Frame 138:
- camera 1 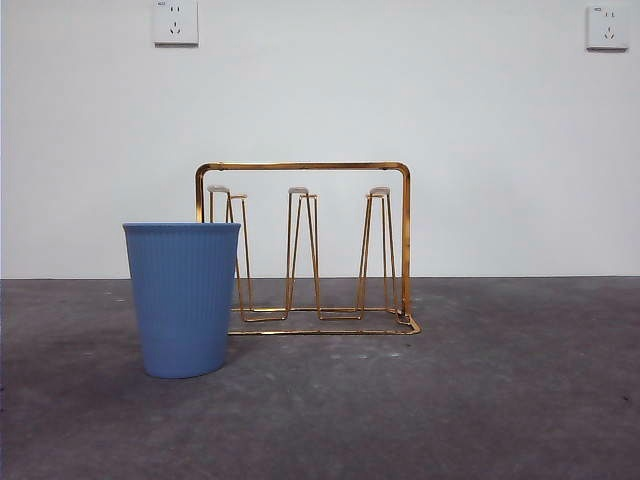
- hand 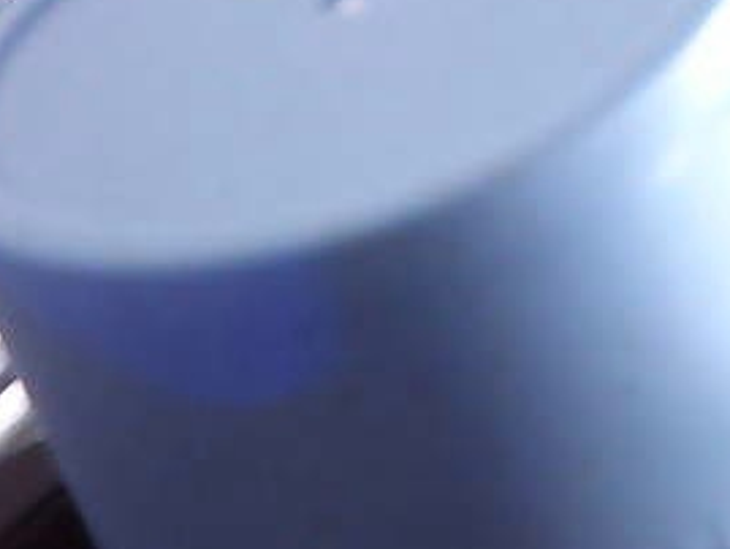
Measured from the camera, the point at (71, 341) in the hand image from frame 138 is 3.2 inches away.
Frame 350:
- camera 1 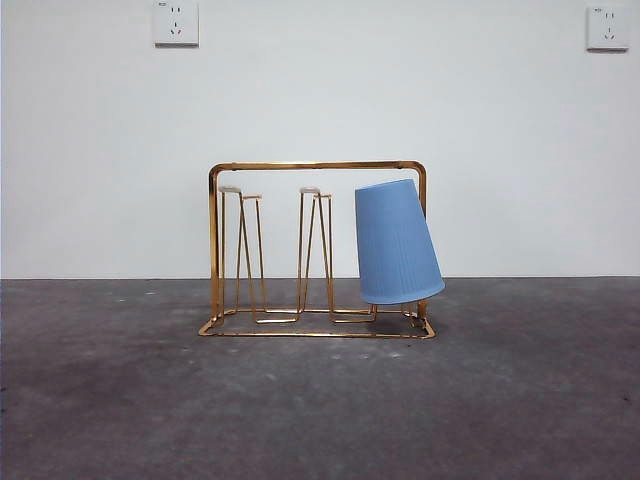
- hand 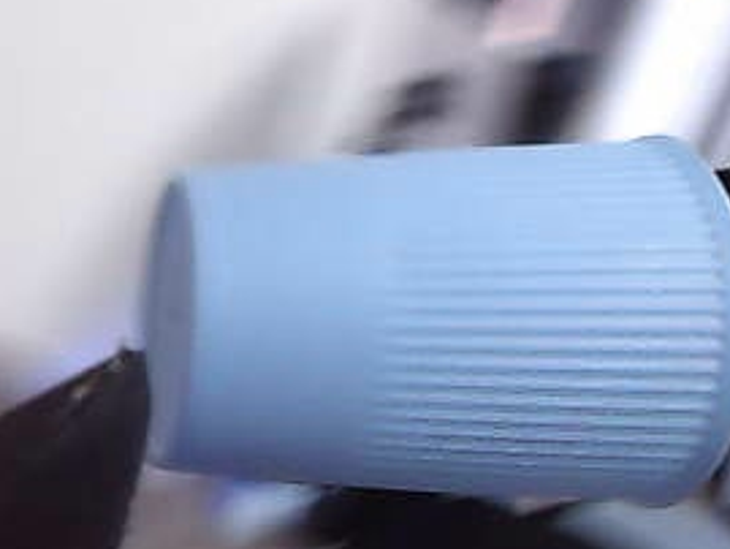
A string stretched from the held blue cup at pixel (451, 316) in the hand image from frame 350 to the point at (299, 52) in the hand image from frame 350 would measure 46.5 inches.
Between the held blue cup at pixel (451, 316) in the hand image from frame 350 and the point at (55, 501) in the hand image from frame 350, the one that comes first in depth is the point at (55, 501) in the hand image from frame 350.
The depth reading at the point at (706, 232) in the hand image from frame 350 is 9.8 inches.
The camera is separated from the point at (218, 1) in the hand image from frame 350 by 48.6 inches.
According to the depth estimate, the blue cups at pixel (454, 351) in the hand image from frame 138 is 2.9 inches from the camera.
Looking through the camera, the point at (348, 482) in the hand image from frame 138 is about 3.1 inches away.
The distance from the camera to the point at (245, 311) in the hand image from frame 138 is 2.9 inches.
